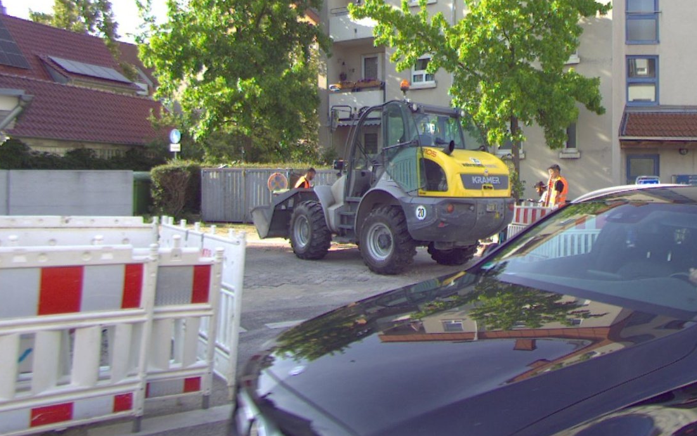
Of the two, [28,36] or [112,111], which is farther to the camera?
[28,36]

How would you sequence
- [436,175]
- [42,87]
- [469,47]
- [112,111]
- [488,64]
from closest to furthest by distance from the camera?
1. [436,175]
2. [469,47]
3. [488,64]
4. [42,87]
5. [112,111]

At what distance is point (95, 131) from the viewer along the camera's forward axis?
77.5 feet

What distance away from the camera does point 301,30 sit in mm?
20836

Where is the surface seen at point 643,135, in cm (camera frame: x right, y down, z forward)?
(910, -241, 1824)

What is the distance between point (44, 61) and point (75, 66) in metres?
1.34

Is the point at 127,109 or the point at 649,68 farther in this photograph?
the point at 127,109

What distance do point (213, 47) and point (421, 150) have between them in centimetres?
1236

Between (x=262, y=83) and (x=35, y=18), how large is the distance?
70.6 ft

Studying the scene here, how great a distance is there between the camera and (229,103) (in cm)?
2242

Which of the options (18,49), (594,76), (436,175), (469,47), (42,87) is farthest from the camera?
(18,49)

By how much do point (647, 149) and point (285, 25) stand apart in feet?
42.2

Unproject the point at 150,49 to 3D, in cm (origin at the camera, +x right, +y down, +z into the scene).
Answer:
(-602, -500, 1972)

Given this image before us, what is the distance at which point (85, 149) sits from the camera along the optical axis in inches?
927

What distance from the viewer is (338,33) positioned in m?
22.9

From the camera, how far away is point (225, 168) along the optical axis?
18658 mm

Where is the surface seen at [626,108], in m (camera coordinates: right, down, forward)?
(8.91, -3.35, 18.95)

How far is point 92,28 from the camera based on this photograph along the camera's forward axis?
1729 inches

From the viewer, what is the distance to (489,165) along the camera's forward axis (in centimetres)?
926

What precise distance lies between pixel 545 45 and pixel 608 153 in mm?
4282

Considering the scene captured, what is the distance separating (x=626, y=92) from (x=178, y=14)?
15813 millimetres

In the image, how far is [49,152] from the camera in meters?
22.0

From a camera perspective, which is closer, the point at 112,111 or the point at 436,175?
the point at 436,175
